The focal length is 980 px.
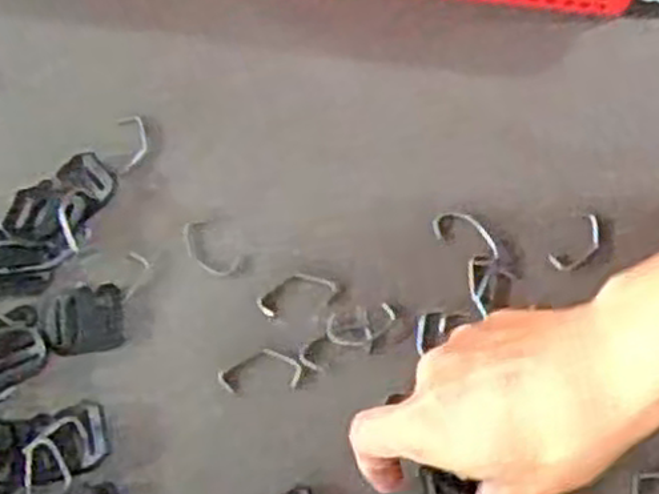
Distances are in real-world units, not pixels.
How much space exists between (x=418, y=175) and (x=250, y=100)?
0.10 metres

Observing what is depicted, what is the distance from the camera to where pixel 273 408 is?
0.44 meters

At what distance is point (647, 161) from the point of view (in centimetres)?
46.7

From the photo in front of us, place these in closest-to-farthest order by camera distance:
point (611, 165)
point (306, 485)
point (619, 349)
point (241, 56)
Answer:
point (619, 349) → point (306, 485) → point (611, 165) → point (241, 56)

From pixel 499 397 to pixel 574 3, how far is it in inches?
9.86

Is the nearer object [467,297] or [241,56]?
[467,297]

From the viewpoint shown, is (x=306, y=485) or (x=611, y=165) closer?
(x=306, y=485)

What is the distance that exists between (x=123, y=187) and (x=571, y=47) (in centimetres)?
23.7

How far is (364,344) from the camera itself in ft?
1.44

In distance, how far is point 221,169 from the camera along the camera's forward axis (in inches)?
19.33

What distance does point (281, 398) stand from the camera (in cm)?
43.7

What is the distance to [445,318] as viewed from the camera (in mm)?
444

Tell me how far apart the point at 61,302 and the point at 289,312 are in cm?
10.5

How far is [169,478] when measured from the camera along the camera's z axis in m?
0.42

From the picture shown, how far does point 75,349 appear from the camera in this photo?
45.3 cm

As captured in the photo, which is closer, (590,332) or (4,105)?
(590,332)

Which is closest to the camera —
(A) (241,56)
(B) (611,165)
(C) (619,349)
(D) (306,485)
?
(C) (619,349)

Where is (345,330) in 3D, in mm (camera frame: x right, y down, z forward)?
(7, 38, 442)

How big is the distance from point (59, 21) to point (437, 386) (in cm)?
31.3

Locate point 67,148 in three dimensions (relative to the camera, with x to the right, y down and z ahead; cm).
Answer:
(-13.0, -4.9, 50.2)

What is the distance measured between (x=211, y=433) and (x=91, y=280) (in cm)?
9.4

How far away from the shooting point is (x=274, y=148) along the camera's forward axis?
0.49 metres

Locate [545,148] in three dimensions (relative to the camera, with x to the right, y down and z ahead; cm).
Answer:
(10.6, -4.9, 47.8)
